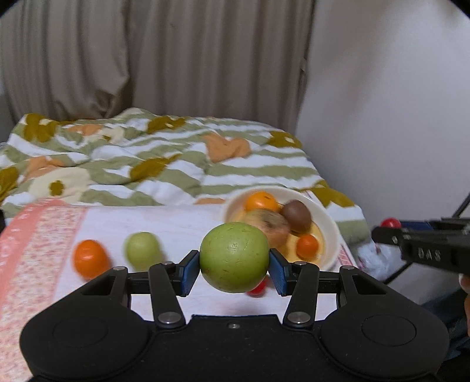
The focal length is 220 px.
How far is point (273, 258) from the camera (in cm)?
13.2
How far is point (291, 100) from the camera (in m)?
1.282
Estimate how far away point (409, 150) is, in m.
0.560
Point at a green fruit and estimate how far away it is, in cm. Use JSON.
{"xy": [234, 257], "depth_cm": 12.6}
